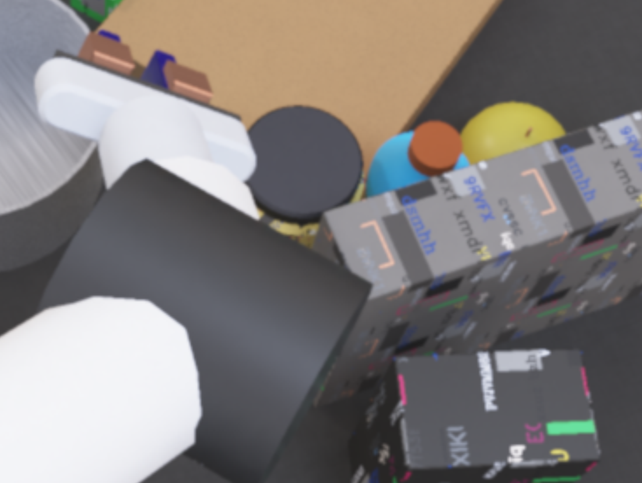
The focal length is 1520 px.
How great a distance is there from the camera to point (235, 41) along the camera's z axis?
1.03 meters

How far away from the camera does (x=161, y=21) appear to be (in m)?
1.03

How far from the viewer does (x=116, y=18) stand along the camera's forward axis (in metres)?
1.03

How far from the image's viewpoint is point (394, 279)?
80.3 centimetres

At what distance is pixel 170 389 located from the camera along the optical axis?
1.799 feet

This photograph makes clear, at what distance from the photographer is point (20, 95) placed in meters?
1.02
